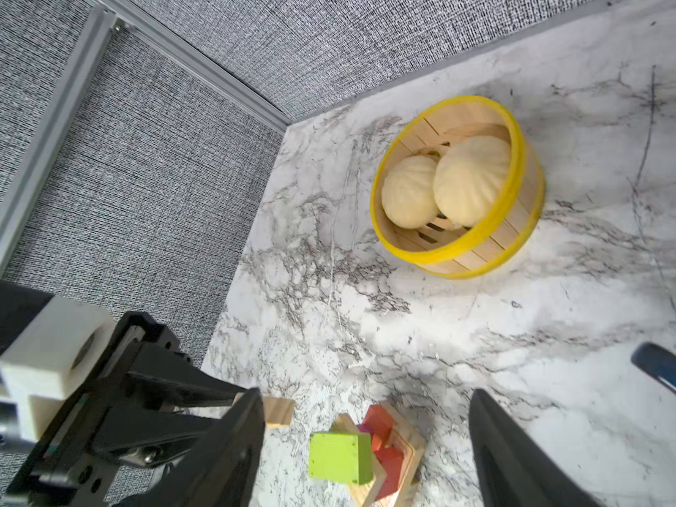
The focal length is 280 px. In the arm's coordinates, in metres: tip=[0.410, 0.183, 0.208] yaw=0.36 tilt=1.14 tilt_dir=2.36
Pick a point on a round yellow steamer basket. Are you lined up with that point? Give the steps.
Round yellow steamer basket: pixel (461, 252)
Spot straight below the gripper: (530, 405)
Offset right in the image ≈ -0.010 m
Offset up in the image ≈ 0.107 m
Image right, in the arm's axes = (cos(yaw), sin(yaw)) = (cos(0.36), sin(0.36)) = (0.936, 0.352)
Image up, in the arm's axes = (-sin(yaw), cos(yaw)) = (-0.352, 0.936)
Move = offset right * image right + offset up * image up = -0.010 * (0.936, 0.352) + 0.107 * (-0.352, 0.936) = (-0.047, 0.097) m
Target = tip + move = (0.410, 0.183) + (-0.047, 0.097) = (0.363, 0.280) m
Distance to move = sqrt((-0.047)^2 + 0.097^2) = 0.108 m
Lined up (within 0.02 m)? 0.108 >= 0.02, so no
